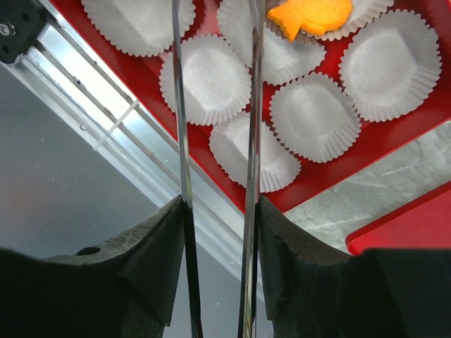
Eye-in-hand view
(1) The glossy red box at (379,139) closer than 12 cm to the fingertips?
(A) Yes
(B) No
Solution: (B) No
(2) Horizontal alignment with the orange fish-shaped cookie requires moving which way, left or right?
(A) right
(B) left
Solution: (A) right
(3) how much further does the gripper need to advance to be level with the orange fish-shaped cookie
(A) 92.5 cm
(B) 26.2 cm
(C) 49.2 cm
(D) 14.0 cm
Solution: (D) 14.0 cm
